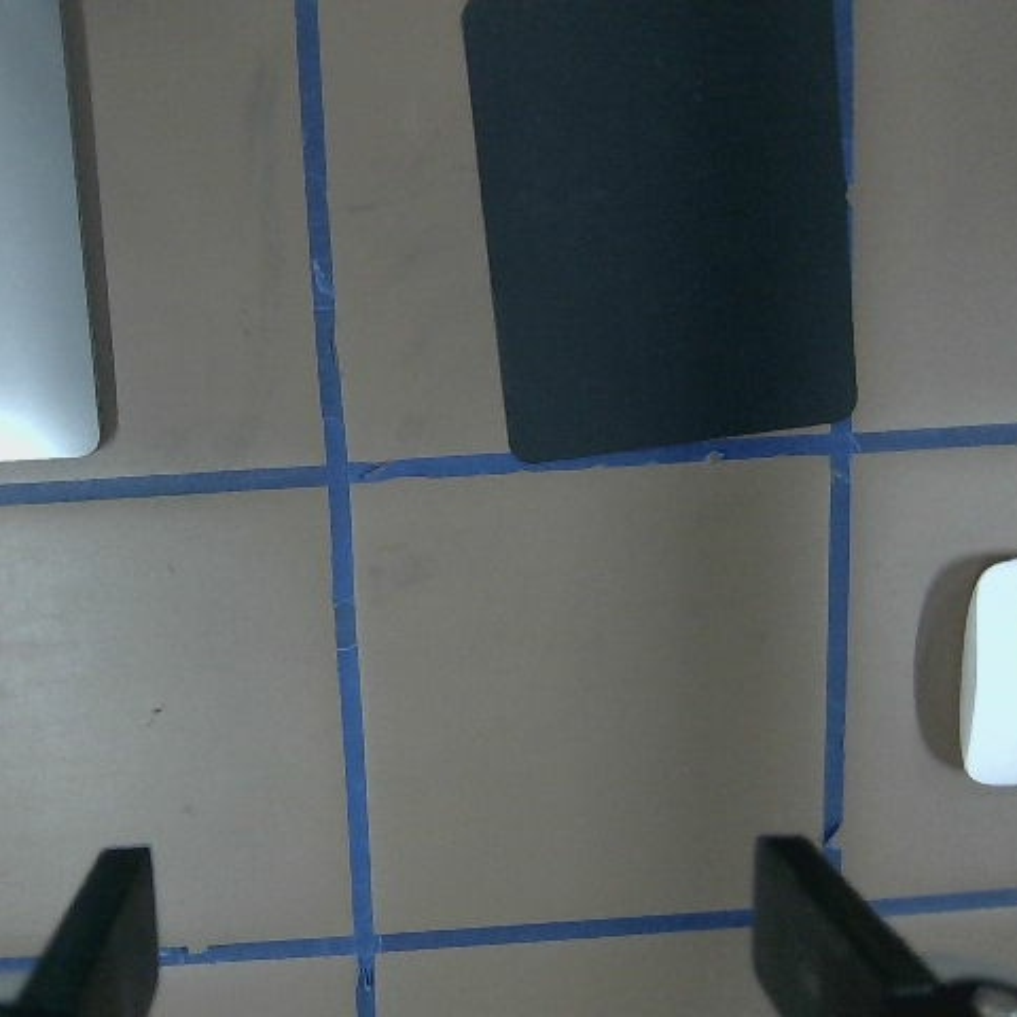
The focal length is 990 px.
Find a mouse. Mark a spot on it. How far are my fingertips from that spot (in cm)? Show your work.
Where the fingertips would meet: pixel (447, 863), depth ≈ 16.0 cm
Mouse: pixel (1007, 670), depth ≈ 46.8 cm
Forward = object depth - fingertip depth = 46.8 - 16.0 = 30.8 cm
Right of the fingertips ≈ 28.9 cm
Down from the fingertips ≈ 2.0 cm
Straight-line distance = √(forward² + right² + down²) = √(30.8² + 28.9² + 2.0²) = 42.3 cm
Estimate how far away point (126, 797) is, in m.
0.48
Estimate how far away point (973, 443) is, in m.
0.47
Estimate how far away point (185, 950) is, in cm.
49.7
